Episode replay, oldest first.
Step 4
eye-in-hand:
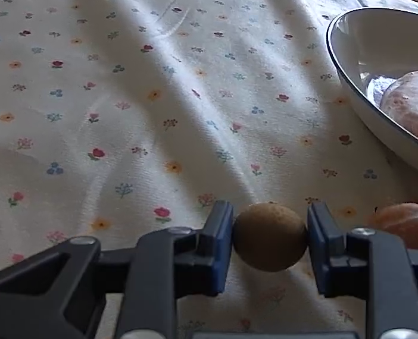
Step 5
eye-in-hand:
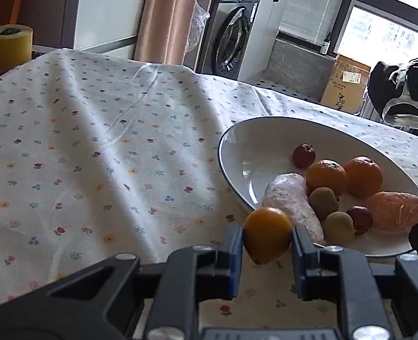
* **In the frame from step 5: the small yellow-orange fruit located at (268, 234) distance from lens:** 13.9 cm
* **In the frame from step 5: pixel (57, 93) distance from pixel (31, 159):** 12.6 cm
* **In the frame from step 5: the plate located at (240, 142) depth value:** 33.3 cm
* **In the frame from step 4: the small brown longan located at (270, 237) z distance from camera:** 13.1 cm
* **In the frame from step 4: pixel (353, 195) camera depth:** 21.2 cm
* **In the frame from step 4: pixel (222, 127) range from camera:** 23.2 cm
